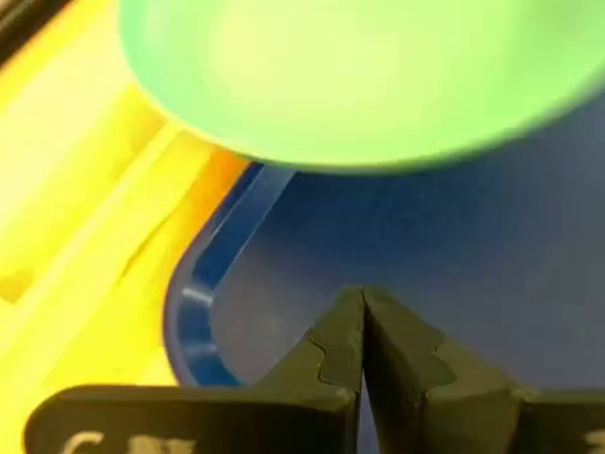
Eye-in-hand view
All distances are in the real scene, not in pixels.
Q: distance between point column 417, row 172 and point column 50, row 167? Roughly 25.5 cm in a straight line.
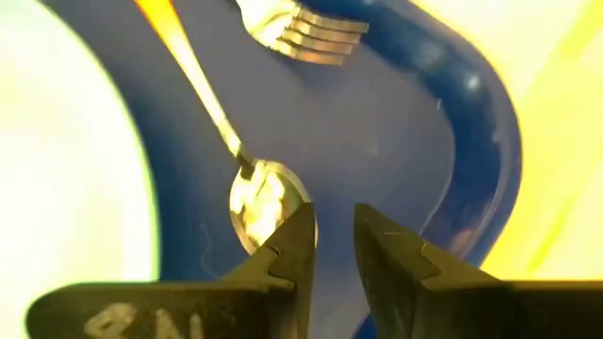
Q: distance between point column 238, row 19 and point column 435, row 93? Roughly 10.7 cm in a straight line.
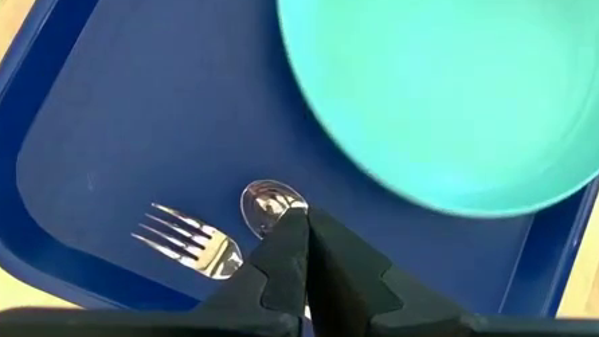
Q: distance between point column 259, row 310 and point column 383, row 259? Roughly 2.7 cm in a straight line.
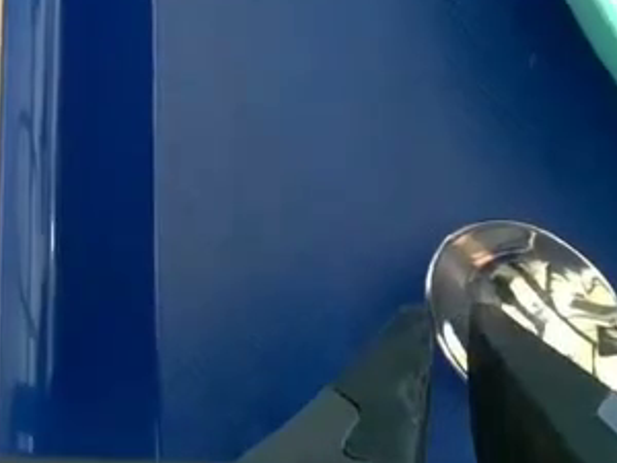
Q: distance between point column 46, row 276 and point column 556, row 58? Roughly 11.0 cm in a straight line.
